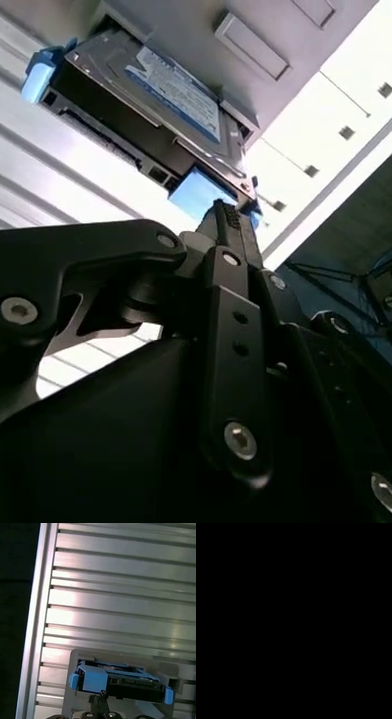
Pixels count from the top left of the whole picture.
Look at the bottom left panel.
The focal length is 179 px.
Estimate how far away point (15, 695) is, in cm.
115.8
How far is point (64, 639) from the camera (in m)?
0.363
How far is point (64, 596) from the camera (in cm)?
36.7
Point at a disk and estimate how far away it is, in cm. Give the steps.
Location: (121, 680)
Opposite edges: (71, 673), (173, 691)
Span in pixels = sqrt((173 - 71)^2 + (691 - 673)^2) = 104 px
Real span: about 11.4 cm
Depth = focal length * real span / span in pixels = 179 * 11.4 / 104 = 19.6 cm
